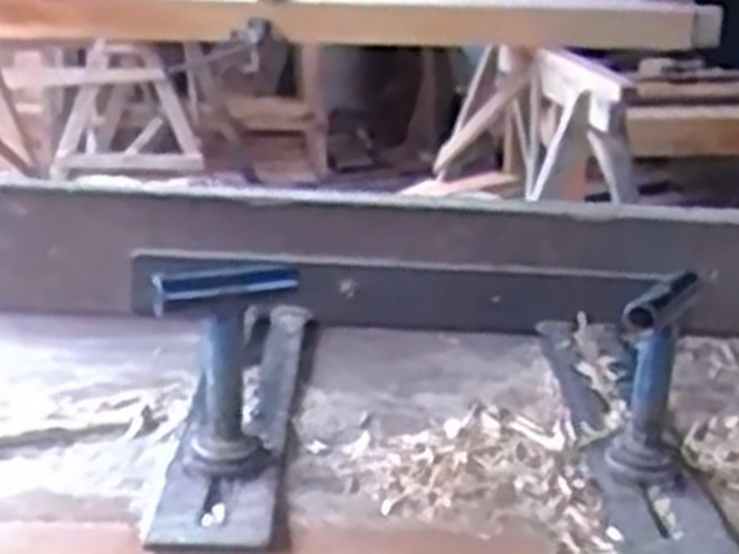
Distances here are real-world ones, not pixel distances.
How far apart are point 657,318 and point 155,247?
419mm

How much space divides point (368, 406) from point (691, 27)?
231.7 cm

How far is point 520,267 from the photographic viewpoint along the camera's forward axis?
88.2 centimetres

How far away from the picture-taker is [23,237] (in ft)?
2.929

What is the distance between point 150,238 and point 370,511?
33.6 centimetres

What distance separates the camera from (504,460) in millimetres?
687

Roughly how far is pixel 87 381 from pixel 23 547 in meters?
0.191

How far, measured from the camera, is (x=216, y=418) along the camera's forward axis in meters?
0.671

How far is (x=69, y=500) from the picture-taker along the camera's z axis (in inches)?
25.09

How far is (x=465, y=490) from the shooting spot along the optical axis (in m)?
0.650

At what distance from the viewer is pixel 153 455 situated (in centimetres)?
68.7

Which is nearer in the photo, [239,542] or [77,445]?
[239,542]

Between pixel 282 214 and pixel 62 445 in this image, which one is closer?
pixel 62 445

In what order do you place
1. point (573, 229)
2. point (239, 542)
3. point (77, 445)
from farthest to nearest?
point (573, 229), point (77, 445), point (239, 542)

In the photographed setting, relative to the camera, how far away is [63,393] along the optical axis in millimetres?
758

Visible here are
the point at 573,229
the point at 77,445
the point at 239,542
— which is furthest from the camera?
the point at 573,229

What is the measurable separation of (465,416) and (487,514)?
0.117m

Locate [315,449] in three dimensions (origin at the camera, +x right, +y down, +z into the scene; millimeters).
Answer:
(-31, 102, 693)

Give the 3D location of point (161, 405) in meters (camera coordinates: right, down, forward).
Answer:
(-0.130, 0.080, 0.745)

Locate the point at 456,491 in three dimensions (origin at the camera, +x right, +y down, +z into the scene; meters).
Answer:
(0.048, 0.119, 0.647)

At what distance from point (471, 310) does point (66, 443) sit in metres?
0.327

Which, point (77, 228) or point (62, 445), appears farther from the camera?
point (77, 228)

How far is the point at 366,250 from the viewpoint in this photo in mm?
888
